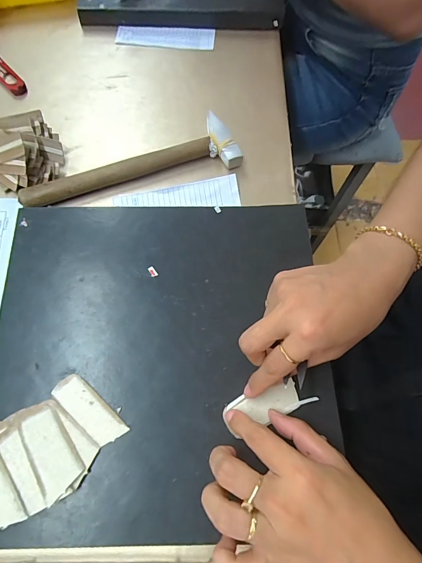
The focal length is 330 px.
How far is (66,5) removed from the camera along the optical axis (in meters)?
0.511

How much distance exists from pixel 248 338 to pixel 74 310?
0.168 metres

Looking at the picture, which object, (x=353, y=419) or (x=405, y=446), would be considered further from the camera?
(x=353, y=419)

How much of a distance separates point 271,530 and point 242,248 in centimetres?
23.5

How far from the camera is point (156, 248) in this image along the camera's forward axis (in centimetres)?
33.6

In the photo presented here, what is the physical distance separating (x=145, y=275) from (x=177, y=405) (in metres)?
0.126

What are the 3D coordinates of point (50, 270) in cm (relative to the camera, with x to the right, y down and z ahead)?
(-15.8, -1.0, 32.1)

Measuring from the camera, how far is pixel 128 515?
245 mm

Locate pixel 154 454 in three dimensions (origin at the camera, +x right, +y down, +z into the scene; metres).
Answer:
(-0.046, 0.141, 0.263)

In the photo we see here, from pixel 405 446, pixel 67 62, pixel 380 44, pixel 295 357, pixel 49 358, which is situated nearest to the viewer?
pixel 295 357

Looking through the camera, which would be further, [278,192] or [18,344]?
[278,192]

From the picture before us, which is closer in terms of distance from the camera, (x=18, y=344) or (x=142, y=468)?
(x=142, y=468)

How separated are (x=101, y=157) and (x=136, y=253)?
0.153 metres

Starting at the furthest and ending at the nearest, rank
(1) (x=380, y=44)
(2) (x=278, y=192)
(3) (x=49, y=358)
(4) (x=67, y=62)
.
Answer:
(1) (x=380, y=44) > (4) (x=67, y=62) > (2) (x=278, y=192) > (3) (x=49, y=358)

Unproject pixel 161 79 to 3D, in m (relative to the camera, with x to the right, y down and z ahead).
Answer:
(-0.067, -0.273, 0.457)

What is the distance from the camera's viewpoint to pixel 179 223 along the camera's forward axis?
1.144ft

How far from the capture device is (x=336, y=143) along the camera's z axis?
0.668m

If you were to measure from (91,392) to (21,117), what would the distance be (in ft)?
1.051

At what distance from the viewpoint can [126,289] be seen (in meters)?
0.317

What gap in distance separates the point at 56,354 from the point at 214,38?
0.486 metres

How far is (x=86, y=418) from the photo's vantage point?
26.9cm

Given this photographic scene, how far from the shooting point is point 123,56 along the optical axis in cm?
47.3

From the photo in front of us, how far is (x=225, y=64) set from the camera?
0.480 metres
